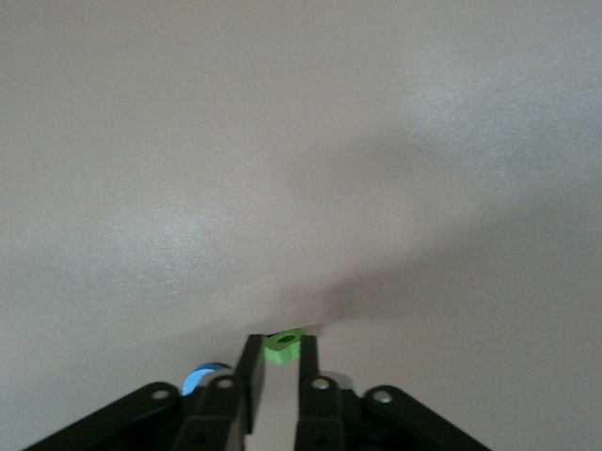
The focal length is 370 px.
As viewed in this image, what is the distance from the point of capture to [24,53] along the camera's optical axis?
0.688 ft

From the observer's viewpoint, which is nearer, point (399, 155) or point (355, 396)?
point (355, 396)

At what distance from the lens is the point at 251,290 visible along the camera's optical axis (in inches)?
8.45

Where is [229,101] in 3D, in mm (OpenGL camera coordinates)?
(-42, 72, -205)

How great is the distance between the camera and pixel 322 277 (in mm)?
211

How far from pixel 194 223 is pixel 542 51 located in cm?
21.3

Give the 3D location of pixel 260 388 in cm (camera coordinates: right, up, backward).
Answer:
(-1.8, -6.7, -15.2)

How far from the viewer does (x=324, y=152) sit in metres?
0.205

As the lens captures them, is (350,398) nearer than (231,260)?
Yes

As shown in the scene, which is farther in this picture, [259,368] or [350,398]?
[259,368]

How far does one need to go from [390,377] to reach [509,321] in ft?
0.246

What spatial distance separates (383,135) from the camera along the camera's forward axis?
7.96 inches

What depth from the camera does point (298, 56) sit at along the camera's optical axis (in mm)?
201

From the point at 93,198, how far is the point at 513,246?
245mm

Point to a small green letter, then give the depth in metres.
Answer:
(282, 346), 0.195 metres

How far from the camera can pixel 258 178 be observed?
0.684ft

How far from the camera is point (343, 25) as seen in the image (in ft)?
0.650

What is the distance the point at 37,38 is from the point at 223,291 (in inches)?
7.13
